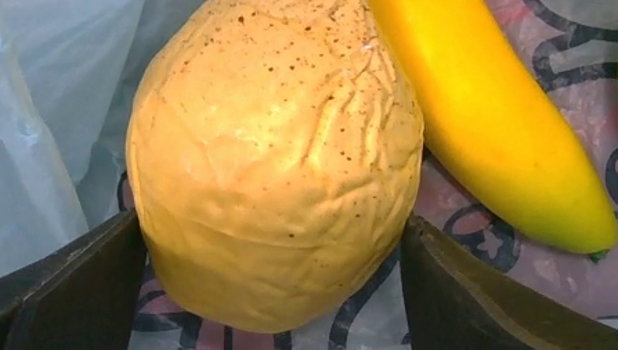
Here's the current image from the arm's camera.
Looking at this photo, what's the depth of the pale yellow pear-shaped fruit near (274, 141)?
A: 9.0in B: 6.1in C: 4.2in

C

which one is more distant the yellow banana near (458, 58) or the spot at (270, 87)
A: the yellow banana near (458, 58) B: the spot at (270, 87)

A

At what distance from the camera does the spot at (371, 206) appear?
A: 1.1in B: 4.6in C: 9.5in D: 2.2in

B

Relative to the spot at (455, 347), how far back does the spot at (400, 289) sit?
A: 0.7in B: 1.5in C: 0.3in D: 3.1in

D

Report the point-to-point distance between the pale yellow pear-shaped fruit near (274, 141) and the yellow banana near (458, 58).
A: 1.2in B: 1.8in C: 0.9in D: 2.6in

D

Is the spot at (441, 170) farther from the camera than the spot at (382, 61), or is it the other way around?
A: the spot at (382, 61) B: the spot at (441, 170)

B

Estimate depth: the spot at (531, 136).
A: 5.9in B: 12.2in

A

